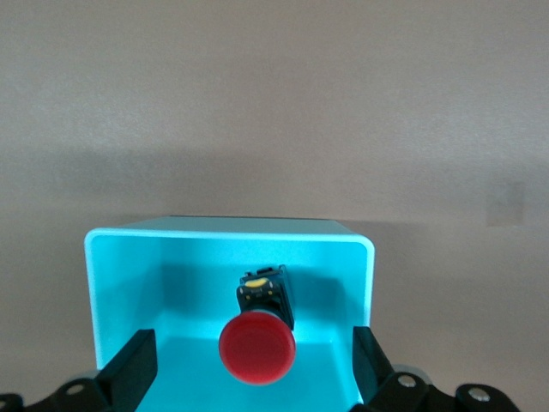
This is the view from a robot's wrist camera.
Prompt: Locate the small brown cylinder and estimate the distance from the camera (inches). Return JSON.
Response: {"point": null, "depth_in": null}

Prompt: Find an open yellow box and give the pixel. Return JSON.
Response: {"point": null}

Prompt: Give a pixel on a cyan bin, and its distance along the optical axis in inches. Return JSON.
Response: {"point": [232, 230], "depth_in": 7}

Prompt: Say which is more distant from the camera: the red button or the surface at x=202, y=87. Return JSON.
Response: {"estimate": "surface at x=202, y=87"}

